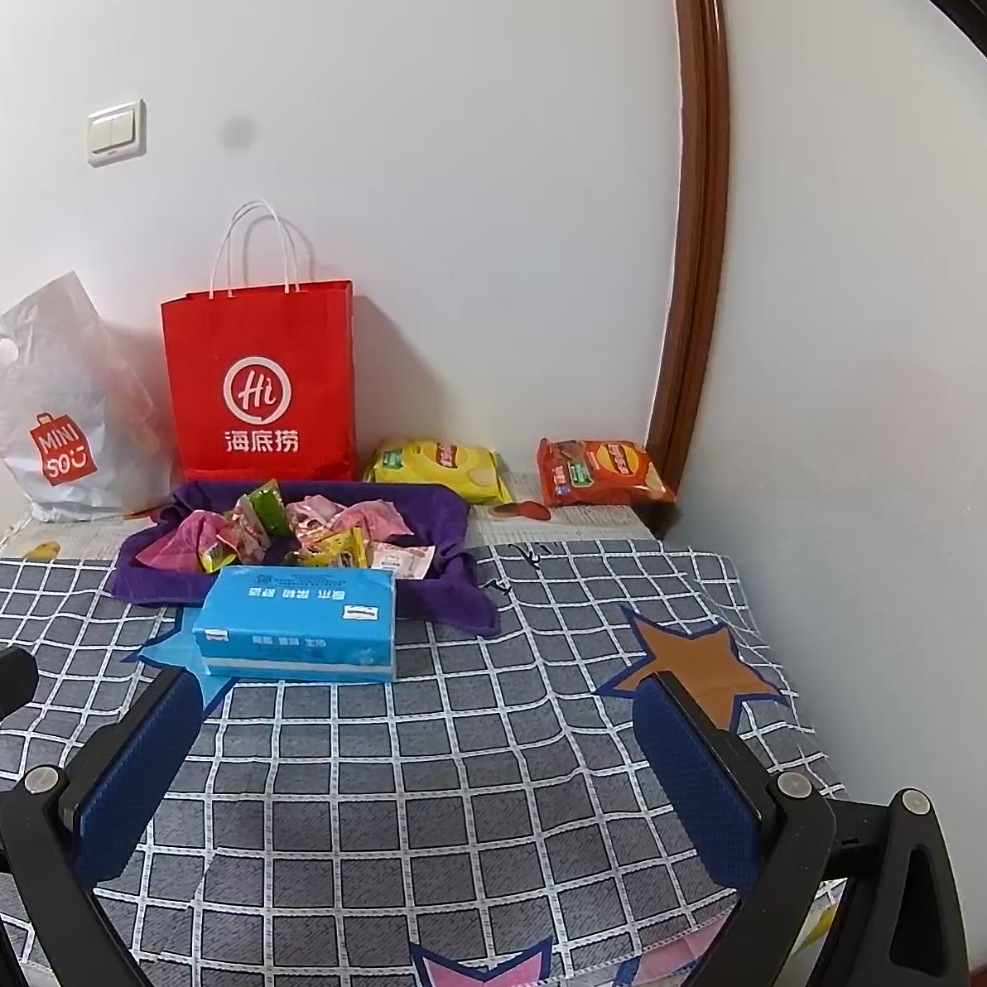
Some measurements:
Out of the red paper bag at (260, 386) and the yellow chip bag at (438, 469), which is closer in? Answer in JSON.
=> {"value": "red paper bag"}
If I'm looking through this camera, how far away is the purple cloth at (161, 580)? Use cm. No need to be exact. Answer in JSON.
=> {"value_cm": 44}
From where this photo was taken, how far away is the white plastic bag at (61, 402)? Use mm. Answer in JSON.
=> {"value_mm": 493}
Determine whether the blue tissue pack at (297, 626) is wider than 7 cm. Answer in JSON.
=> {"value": true}
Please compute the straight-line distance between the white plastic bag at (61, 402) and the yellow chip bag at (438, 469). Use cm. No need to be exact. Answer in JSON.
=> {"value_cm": 49}
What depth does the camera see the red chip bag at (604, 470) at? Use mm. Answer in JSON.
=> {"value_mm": 676}
